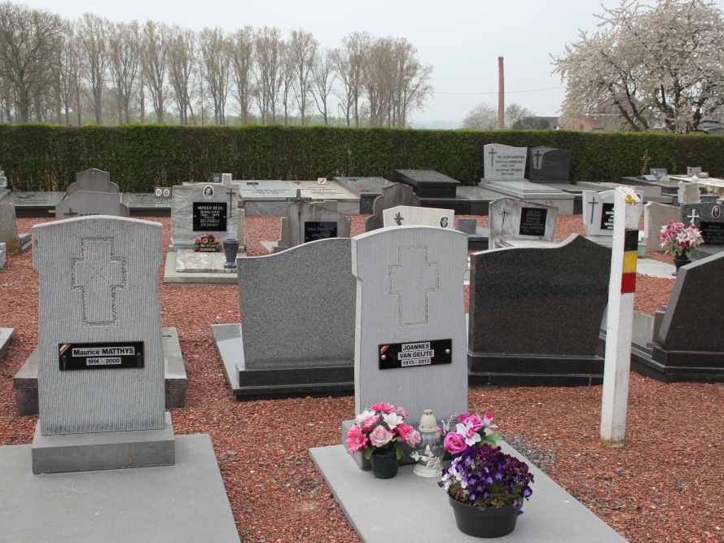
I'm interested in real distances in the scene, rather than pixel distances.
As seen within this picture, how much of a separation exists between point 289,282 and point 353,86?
56190 millimetres

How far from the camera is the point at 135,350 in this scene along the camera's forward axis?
13.8 feet

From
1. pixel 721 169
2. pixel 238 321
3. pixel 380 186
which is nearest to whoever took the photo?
pixel 238 321

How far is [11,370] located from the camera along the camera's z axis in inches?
239

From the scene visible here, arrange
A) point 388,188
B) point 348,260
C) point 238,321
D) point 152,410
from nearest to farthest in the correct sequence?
point 152,410, point 348,260, point 238,321, point 388,188

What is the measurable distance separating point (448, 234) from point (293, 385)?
2.04 metres

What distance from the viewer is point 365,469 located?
14.2ft

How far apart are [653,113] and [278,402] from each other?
102 feet

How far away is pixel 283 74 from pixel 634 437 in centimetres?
5700

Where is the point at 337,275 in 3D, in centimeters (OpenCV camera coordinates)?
(-19, 3, 580)

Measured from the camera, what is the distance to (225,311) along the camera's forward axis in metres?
8.38

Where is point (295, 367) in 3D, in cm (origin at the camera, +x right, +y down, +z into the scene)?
(-53, 77, 583)

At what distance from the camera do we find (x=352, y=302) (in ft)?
19.3

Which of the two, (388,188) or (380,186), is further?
(380,186)

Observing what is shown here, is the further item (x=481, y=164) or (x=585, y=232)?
(x=481, y=164)

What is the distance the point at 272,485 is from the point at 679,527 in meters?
2.24

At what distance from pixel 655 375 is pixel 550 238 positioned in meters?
5.16

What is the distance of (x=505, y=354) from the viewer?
6.15m

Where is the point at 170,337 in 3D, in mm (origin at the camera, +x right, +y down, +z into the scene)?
(-1756, 605, 6689)

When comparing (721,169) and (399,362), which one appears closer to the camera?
(399,362)

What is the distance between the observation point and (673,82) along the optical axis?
99.8 feet

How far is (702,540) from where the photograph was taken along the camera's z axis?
12.3ft

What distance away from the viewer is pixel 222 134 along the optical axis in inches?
762
